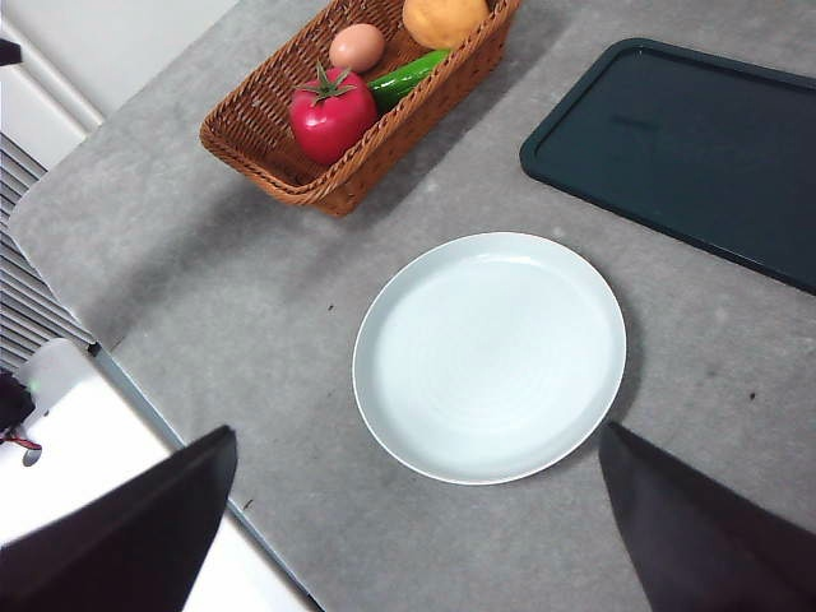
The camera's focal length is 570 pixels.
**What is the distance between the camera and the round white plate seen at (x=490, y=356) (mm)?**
It's 396 mm away.

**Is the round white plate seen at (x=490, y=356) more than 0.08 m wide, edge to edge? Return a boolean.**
true

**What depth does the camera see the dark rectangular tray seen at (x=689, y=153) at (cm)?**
I'd estimate 42.6 cm.

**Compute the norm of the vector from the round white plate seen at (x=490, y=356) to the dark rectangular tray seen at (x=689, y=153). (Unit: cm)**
~21.2 cm

